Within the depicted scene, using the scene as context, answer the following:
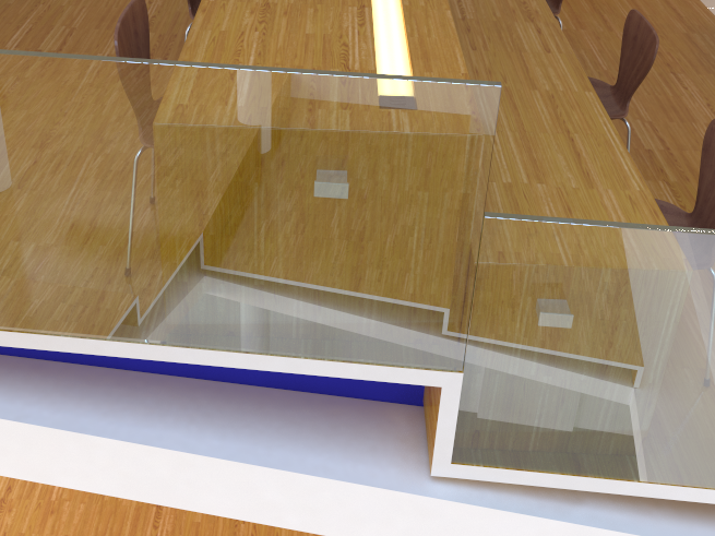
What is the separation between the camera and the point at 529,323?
7.72 ft

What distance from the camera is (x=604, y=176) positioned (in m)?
2.73

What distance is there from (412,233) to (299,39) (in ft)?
2.45

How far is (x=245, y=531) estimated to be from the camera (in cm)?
535

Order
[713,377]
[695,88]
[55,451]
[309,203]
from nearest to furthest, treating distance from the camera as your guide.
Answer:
[309,203] < [713,377] < [55,451] < [695,88]

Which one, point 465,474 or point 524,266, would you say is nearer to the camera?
point 524,266

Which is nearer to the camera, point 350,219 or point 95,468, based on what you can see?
point 350,219

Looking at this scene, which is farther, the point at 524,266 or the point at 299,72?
the point at 524,266

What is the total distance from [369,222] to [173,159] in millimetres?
470

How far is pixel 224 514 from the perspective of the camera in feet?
8.92

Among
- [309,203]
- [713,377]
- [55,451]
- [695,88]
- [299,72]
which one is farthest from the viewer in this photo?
[695,88]

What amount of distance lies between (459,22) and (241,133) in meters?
1.86

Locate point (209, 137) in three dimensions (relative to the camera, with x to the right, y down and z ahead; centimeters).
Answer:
(-33, -29, 213)

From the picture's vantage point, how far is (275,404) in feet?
9.23

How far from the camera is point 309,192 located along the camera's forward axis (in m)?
2.19

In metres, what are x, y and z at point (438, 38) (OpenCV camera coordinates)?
(0.23, -0.64, 2.70)

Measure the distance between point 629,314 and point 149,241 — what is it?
1.15 meters

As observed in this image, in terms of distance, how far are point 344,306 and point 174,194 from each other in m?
0.49

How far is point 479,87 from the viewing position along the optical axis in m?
2.03

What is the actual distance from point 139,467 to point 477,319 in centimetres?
102

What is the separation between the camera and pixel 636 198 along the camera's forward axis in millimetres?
2638

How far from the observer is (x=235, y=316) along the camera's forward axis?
7.89 ft

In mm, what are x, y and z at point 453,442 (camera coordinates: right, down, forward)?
(250, 456, 2579)
